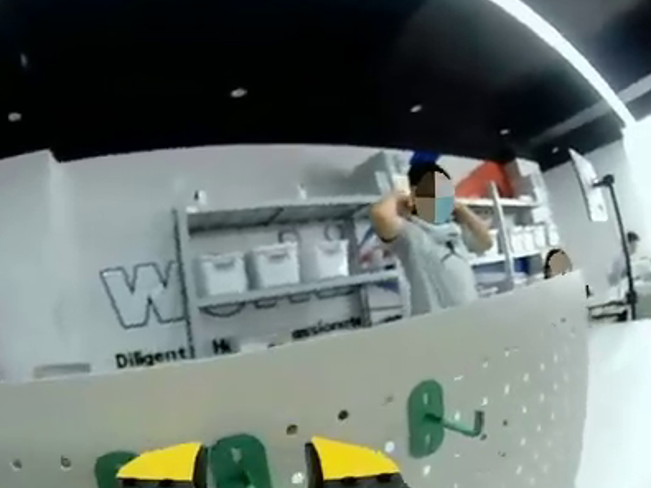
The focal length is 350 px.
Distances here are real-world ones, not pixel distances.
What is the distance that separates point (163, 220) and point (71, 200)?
0.788m

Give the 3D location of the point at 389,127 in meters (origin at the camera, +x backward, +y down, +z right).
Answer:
(-3.174, -1.095, 0.641)

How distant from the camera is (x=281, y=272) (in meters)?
2.150

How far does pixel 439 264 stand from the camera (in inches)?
58.48

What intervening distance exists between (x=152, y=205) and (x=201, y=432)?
2692 millimetres

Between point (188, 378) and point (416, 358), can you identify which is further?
point (416, 358)

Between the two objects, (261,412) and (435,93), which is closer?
(261,412)

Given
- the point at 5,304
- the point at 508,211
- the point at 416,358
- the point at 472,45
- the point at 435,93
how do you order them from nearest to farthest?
the point at 416,358, the point at 5,304, the point at 472,45, the point at 435,93, the point at 508,211

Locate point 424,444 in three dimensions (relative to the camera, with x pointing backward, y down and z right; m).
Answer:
(-0.167, 0.107, 0.061)

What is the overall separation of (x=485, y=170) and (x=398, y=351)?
455.4cm

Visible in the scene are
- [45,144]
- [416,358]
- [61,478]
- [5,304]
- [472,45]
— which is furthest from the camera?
[472,45]

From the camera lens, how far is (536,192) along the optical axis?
12.752 ft

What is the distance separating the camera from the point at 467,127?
341.6 centimetres

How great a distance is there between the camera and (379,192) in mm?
2815

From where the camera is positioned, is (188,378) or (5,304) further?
(5,304)

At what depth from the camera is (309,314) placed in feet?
9.341

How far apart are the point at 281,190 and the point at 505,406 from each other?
283.7cm

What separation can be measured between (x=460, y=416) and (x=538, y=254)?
13.630 feet

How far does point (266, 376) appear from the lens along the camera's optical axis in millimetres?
139

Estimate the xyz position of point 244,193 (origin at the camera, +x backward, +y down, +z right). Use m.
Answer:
(-2.797, -0.417, -0.649)

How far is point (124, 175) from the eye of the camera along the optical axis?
2.412m

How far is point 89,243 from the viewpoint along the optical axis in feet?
7.184

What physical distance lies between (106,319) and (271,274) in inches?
50.80
